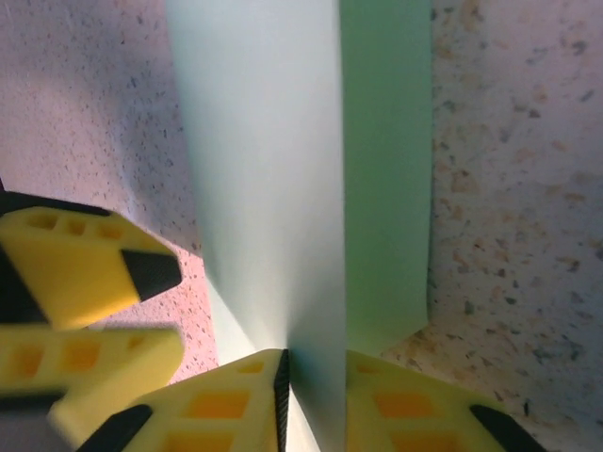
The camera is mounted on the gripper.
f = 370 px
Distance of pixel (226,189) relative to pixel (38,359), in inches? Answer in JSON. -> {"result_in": 3}
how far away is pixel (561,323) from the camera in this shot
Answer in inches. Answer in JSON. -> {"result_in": 3}
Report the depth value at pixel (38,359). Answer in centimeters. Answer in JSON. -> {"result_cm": 10}
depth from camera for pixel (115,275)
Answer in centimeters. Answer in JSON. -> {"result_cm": 14}
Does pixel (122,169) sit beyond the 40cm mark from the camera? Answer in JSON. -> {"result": false}
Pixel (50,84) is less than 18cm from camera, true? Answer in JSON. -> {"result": false}
